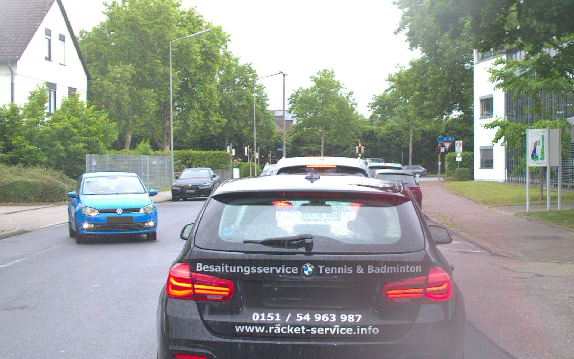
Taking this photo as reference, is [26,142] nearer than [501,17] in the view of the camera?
No

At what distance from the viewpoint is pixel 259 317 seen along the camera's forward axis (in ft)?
20.5

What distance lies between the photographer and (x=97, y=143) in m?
52.8

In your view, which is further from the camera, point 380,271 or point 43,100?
point 43,100

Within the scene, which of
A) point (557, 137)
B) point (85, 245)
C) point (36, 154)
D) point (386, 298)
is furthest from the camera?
point (36, 154)

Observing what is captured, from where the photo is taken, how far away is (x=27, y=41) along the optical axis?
57630 mm

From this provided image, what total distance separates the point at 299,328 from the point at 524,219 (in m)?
28.0

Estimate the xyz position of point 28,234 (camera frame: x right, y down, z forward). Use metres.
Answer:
(-6.12, 1.30, 28.79)

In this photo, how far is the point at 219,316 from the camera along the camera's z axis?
20.4 feet

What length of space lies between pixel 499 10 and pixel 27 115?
27.1 meters

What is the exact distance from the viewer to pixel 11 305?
13728 millimetres

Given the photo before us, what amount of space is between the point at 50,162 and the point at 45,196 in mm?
6979

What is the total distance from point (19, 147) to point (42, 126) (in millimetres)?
1744

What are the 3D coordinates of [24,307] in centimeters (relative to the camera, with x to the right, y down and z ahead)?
(-296, 143, 1370)

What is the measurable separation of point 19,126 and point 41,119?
2.37 metres

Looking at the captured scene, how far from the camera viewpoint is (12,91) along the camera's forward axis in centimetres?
5668

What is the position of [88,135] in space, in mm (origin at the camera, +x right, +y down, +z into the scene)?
(-8511, -1860, 52141)

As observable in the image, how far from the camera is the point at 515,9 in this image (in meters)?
30.2

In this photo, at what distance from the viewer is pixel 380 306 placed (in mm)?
6259

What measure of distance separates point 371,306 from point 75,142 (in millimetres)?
46954

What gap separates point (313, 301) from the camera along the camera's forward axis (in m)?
6.28

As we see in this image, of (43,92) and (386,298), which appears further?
(43,92)

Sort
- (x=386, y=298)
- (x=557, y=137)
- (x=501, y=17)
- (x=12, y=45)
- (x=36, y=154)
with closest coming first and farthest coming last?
(x=386, y=298), (x=501, y=17), (x=557, y=137), (x=36, y=154), (x=12, y=45)
